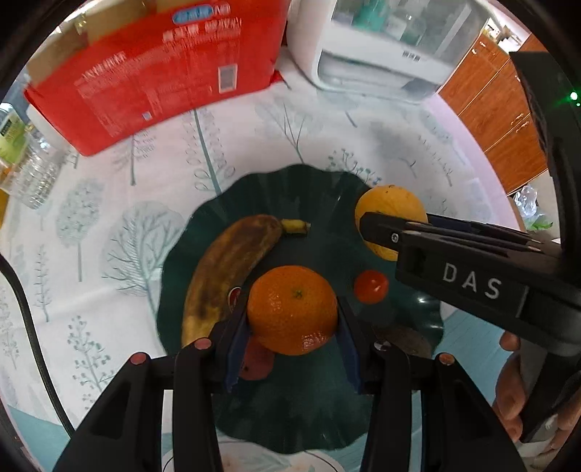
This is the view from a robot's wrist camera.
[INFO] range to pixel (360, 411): 0.147 meters
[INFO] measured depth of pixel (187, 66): 0.151 meters
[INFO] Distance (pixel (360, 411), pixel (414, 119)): 0.398 meters
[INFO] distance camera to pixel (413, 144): 0.257 meters
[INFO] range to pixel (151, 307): 0.157 meters
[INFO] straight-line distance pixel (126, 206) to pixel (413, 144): 0.362 meters
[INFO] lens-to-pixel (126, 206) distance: 0.176 meters
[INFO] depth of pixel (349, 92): 0.269 meters
